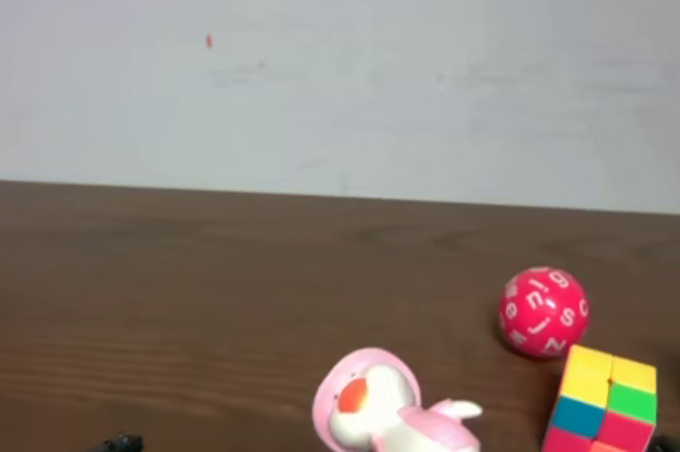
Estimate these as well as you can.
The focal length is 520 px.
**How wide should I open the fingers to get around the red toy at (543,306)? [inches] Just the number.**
2.3

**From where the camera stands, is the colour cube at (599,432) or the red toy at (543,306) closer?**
colour cube

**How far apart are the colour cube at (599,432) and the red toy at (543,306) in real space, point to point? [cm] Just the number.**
9.4

